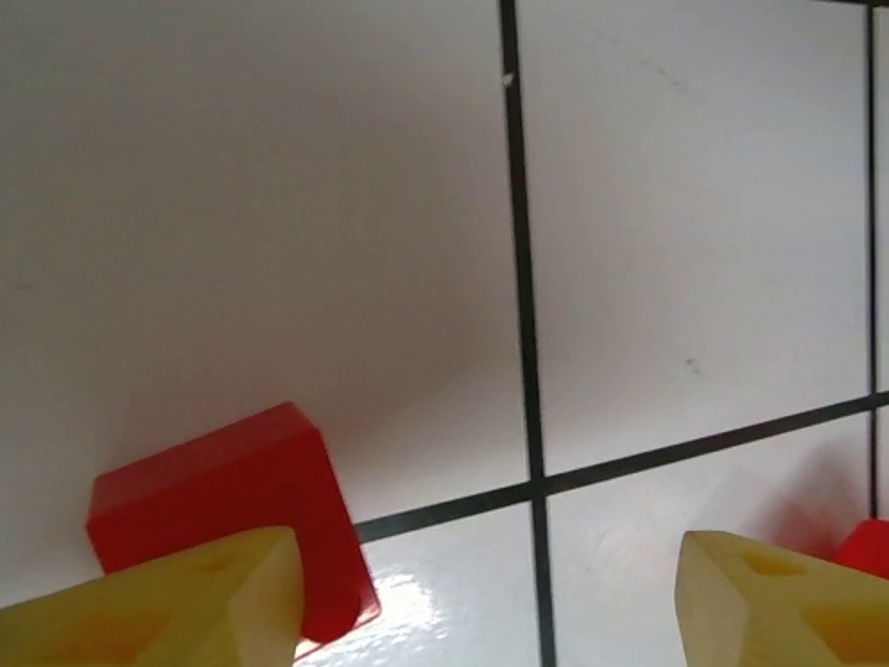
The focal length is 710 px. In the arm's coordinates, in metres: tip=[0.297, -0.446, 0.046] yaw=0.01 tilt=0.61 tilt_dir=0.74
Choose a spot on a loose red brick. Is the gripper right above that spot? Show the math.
Loose red brick: pixel (232, 499)
Spot straight below the gripper: (393, 486)
Gap right in the image ≈ -0.030 m
Gap up in the image ≈ 0.008 m
Image right, in the arm's axes = (cos(yaw), sin(yaw)) = (cos(0.01), sin(0.01)) = (1.000, 0.010)
Image up, in the arm's axes = (-sin(yaw), cos(yaw)) = (-0.010, 1.000)
Move = gap right × image right + gap up × image up = -0.030 × (1.000, 0.010) + 0.008 × (-0.010, 1.000) = (-0.030, 0.008) m
Goal = tip + move = (0.297, -0.446) + (-0.030, 0.008) = (0.267, -0.438) m
Length of the move = √((-0.030)² + 0.008²) = 0.031 m
Lined up (within 0.02 m)? 0.031 ≥ 0.02, so no
